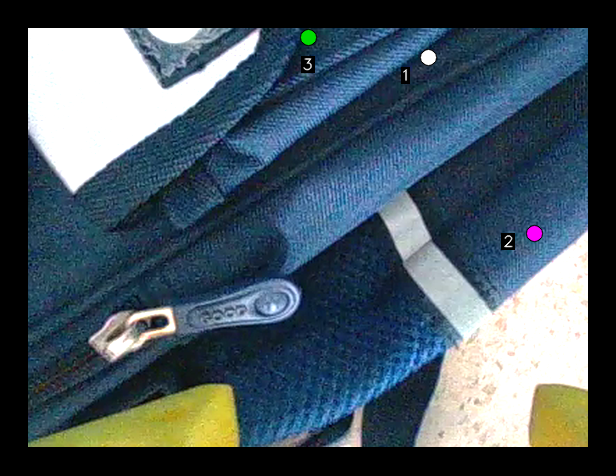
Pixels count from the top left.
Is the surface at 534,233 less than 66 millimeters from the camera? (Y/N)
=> N.
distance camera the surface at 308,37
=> About 126 millimeters.
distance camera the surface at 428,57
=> About 134 millimeters.
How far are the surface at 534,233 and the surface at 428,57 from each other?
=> About 55 millimeters.
